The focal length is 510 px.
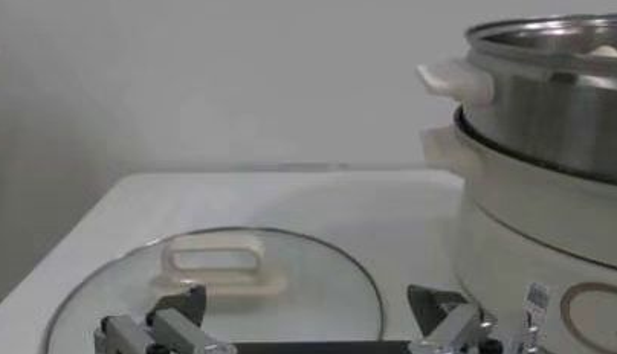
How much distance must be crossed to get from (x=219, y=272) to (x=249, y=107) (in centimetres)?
36.6

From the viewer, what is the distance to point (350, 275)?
479 millimetres

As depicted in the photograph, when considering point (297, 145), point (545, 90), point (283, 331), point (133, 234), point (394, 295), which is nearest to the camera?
point (545, 90)

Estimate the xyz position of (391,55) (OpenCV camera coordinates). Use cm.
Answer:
(11.1, -16.4, 69.0)

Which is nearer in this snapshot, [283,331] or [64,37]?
[283,331]

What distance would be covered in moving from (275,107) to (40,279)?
0.38 meters

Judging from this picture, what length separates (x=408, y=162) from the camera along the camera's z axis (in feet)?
2.45

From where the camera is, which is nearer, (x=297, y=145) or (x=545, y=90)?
(x=545, y=90)

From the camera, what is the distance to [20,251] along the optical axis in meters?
0.85

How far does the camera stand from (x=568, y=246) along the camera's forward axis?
33.4 cm

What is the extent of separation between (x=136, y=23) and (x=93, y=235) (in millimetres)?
306

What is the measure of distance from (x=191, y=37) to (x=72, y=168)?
0.29 meters

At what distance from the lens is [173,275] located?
0.41 m

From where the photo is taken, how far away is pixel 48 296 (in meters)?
0.46

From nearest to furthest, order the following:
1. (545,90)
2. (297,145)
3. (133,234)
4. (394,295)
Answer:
(545,90) → (394,295) → (133,234) → (297,145)

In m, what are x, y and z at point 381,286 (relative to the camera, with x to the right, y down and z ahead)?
(0.066, 0.101, 0.471)

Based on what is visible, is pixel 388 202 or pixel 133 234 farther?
pixel 388 202

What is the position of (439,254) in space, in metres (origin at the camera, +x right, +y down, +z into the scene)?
(0.132, 0.079, 0.522)

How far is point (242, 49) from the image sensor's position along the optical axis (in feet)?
2.29

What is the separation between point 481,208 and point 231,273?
0.666ft

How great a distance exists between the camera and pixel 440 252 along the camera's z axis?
0.53 metres

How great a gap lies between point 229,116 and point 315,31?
0.566 ft

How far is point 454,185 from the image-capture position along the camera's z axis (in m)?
0.69
